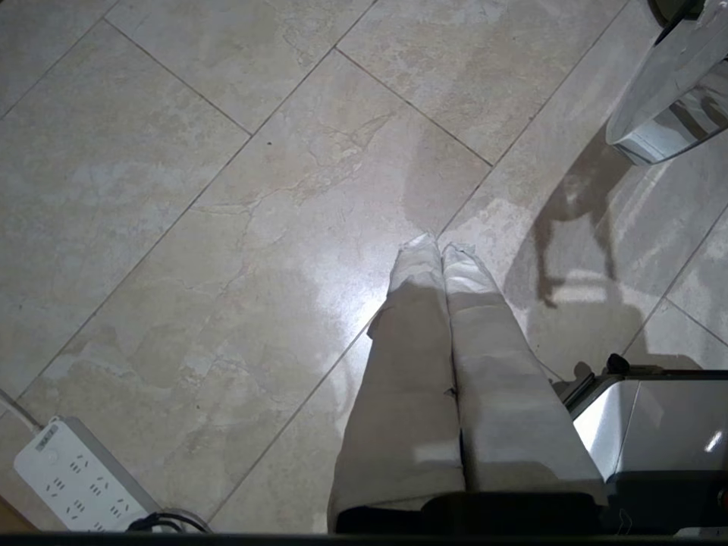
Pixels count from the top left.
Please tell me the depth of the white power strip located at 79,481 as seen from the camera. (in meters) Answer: approx. 0.760 m
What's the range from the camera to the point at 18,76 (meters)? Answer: approx. 0.888 m
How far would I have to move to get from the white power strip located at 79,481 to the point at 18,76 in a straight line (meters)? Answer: approx. 0.688 m
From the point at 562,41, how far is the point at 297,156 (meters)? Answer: approx. 0.490 m
